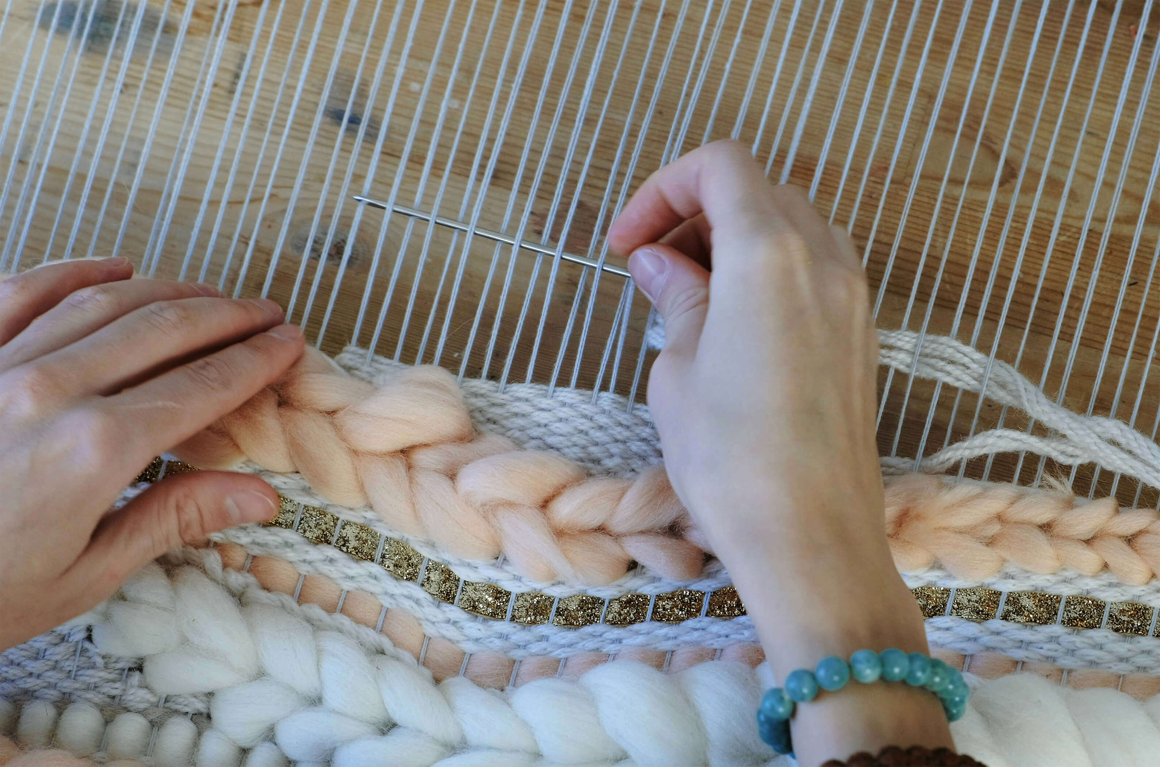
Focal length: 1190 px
(1) What is the distance between the camera and the turquoise beaded bracelet?
Solution: About 0.367 m
(2) I'd like the real length of the turquoise beaded bracelet, please.
Solution: About 0.063 m
